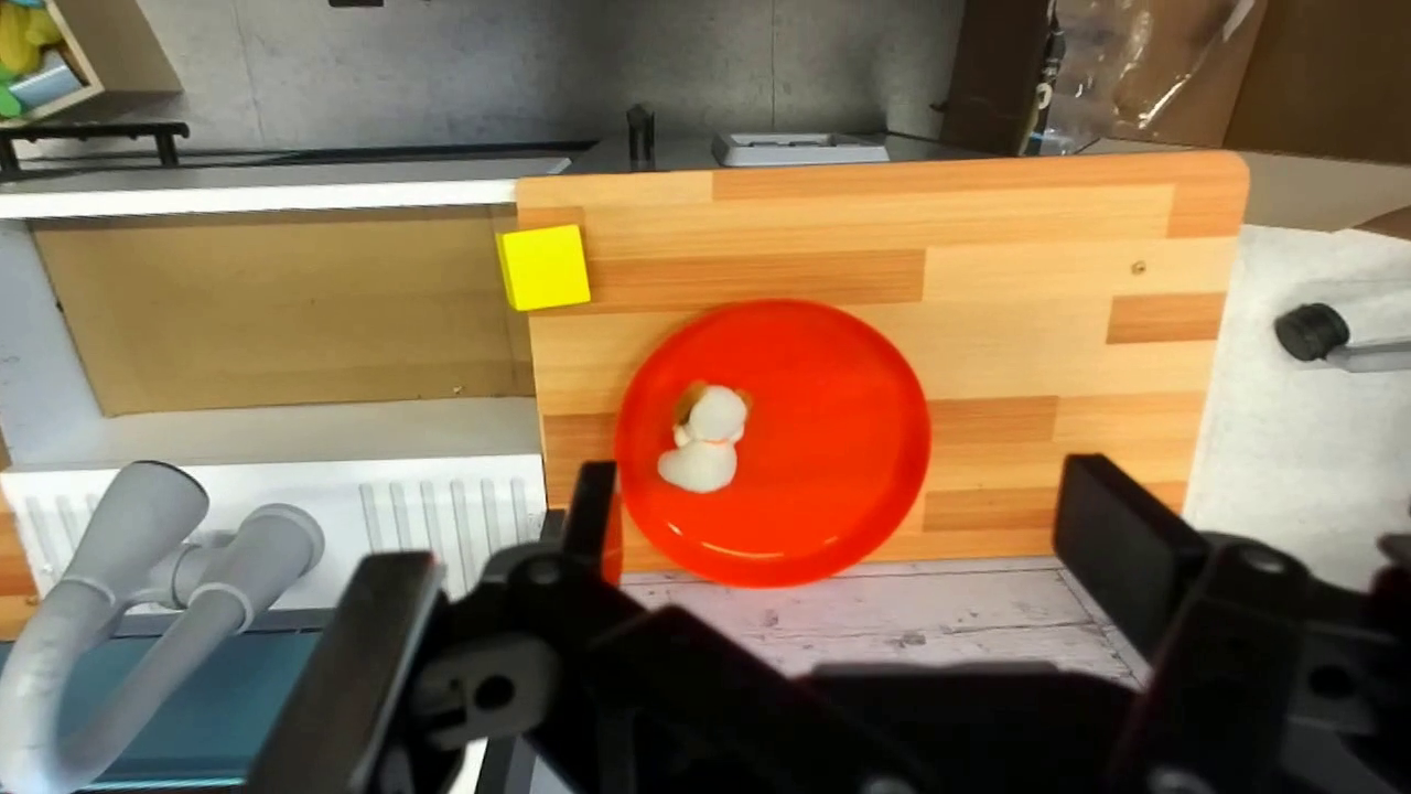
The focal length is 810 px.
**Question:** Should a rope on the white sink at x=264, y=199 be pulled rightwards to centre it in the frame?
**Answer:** yes

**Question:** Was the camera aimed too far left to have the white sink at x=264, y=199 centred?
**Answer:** no

